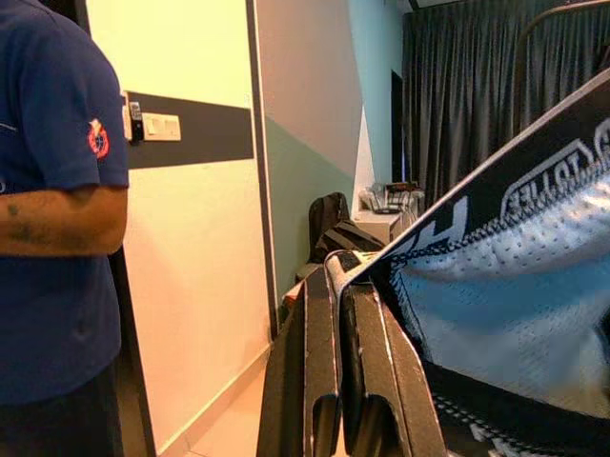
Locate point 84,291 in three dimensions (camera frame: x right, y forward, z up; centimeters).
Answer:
(-33.5, 57.4, -9.7)

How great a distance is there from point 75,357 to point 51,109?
352 millimetres

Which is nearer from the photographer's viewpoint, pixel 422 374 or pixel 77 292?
pixel 422 374

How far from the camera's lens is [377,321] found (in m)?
0.076

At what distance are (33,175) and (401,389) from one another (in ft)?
1.886

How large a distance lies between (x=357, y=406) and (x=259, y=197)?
1.491 m

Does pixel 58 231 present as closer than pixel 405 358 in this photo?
No

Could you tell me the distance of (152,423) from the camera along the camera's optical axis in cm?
106.0

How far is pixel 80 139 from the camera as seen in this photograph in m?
0.488

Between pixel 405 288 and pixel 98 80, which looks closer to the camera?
pixel 405 288

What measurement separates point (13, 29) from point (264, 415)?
58.4cm

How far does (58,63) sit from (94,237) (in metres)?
0.221

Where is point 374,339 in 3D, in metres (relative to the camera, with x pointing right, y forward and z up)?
(0.012, 0.072, -0.021)

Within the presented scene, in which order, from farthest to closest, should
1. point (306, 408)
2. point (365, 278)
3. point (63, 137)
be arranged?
point (63, 137) > point (365, 278) > point (306, 408)

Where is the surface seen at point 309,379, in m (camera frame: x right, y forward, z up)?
(0.000, 0.066, -0.026)

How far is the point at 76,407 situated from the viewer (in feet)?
1.944

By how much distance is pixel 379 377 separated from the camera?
2.62 inches

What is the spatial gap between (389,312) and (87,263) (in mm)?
608

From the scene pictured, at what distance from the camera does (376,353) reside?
7.0 cm

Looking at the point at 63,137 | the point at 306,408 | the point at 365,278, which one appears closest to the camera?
the point at 306,408

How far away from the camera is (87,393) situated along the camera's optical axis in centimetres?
60.4

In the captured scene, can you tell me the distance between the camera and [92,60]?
0.510m

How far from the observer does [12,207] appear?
46.7 cm
